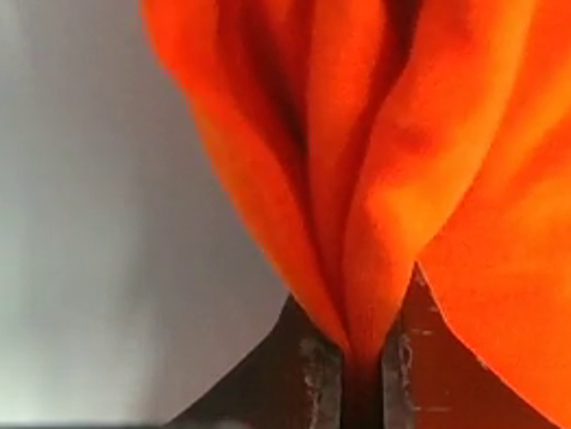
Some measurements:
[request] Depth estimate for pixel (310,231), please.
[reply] roughly 0.120 m
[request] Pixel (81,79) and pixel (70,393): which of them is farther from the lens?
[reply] pixel (70,393)
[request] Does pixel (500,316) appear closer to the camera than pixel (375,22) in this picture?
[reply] no
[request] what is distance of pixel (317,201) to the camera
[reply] roughly 0.122 m
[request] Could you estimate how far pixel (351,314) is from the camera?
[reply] roughly 0.112 m
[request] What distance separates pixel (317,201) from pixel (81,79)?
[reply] roughly 0.036 m
